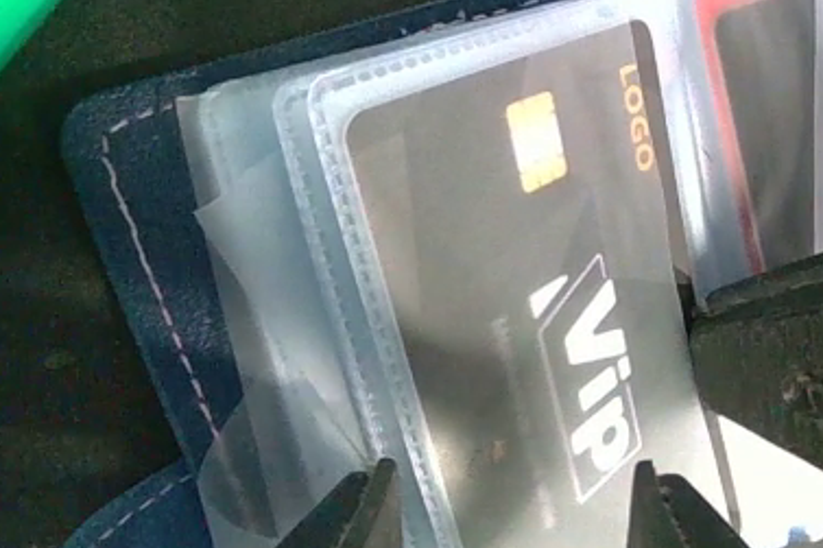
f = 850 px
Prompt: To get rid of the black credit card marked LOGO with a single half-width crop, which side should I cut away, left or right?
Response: right

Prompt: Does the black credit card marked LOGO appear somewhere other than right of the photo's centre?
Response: no

